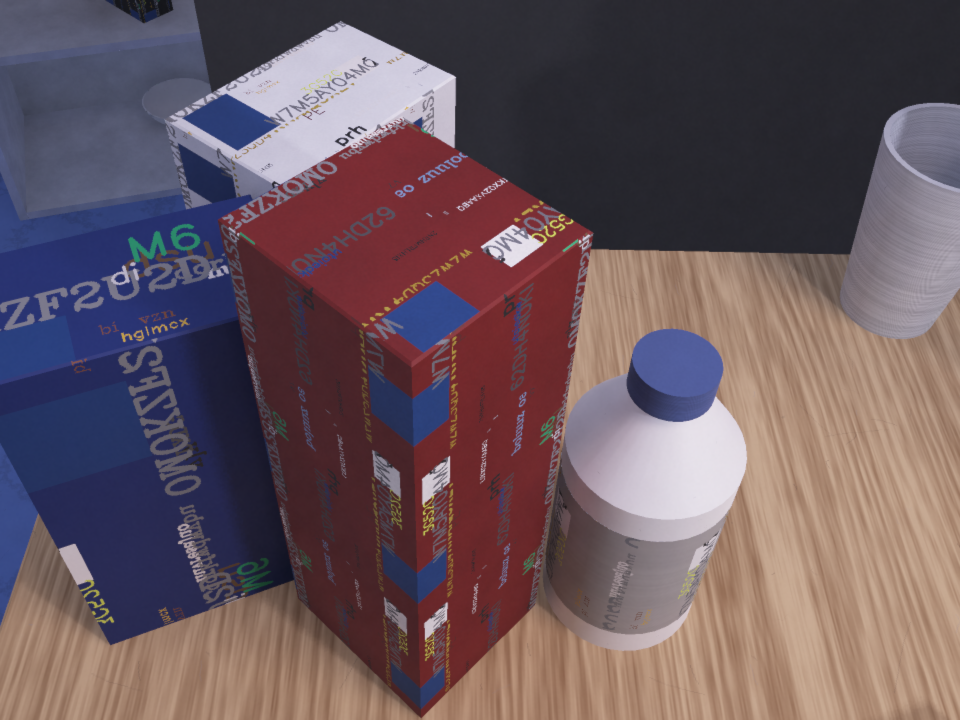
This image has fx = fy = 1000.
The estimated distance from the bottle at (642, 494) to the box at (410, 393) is 12.5 centimeters.
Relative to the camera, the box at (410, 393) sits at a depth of 24.2 centimeters.
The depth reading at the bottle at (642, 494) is 33.8 centimeters.
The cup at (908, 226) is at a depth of 48.0 centimeters.
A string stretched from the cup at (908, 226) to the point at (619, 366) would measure 15.5 centimeters.
